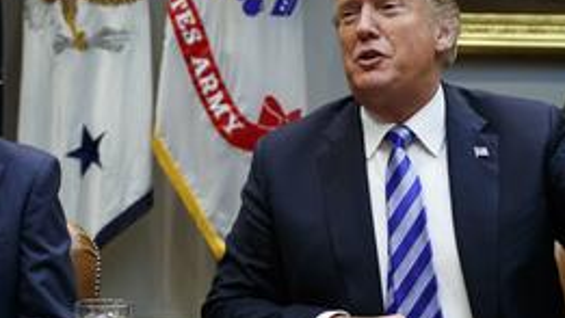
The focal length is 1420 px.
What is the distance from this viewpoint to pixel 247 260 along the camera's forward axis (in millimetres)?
2572

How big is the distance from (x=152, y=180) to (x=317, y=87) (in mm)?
629

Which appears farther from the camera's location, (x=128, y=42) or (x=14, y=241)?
(x=128, y=42)

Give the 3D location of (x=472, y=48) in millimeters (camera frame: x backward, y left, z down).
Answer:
(-4617, -621, -360)

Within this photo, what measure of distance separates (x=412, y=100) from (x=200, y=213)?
211cm

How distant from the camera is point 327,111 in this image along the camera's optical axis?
106 inches

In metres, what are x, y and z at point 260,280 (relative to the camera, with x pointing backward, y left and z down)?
(-2.57, 0.04, 0.22)

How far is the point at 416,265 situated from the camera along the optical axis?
245cm

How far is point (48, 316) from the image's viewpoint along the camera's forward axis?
105 inches

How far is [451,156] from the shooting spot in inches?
99.7

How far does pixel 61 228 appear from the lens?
9.12ft

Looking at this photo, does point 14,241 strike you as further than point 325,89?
No

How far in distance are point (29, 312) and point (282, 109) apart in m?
2.02

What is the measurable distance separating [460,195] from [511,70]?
2.22 m

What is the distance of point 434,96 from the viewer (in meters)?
2.62

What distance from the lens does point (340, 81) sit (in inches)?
189

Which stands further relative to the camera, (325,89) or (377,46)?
(325,89)

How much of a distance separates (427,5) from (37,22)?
230 cm

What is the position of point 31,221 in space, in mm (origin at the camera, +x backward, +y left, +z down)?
(-2723, 465, 115)

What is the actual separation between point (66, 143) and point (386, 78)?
228 centimetres

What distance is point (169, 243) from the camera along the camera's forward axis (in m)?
4.95
